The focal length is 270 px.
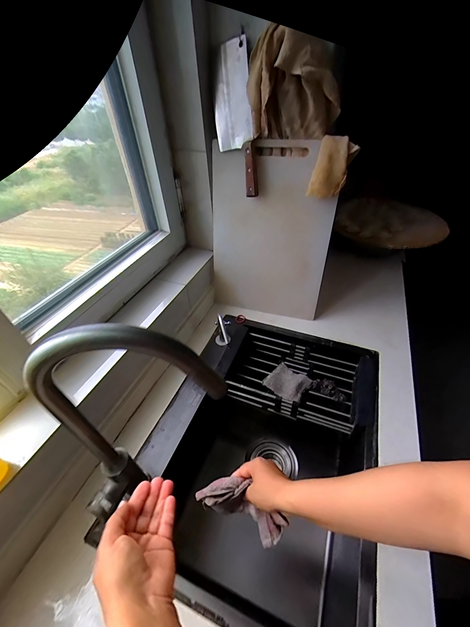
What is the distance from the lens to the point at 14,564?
45.8cm

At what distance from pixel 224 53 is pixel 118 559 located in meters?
0.86

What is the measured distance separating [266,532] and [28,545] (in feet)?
1.40

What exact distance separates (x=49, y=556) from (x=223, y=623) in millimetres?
324

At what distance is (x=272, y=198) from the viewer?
673 mm

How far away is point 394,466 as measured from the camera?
341mm

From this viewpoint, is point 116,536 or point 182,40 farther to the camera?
point 182,40

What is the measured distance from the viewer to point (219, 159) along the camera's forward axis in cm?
68.7

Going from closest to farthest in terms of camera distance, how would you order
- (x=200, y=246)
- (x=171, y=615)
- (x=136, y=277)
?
(x=171, y=615) < (x=136, y=277) < (x=200, y=246)

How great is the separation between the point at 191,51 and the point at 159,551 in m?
0.87

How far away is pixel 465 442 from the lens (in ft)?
5.06

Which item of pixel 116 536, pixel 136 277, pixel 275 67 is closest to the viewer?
pixel 116 536

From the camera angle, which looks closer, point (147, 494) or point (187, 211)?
point (147, 494)

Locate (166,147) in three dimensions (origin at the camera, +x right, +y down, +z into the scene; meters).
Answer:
(-0.179, -0.438, 0.705)

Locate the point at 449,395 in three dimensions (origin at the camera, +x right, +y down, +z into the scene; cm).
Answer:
(121.7, 46.2, 151.8)

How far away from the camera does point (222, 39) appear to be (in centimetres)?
56.6

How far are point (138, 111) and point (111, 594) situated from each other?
0.81 meters

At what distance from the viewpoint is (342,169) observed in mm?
590

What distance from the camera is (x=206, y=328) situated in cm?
82.0

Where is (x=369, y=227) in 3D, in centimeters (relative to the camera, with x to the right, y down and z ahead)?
(52.3, -33.5, 104.0)

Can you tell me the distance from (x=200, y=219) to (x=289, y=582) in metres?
1.04

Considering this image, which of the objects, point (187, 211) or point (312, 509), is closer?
point (312, 509)

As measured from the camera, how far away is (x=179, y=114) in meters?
0.67
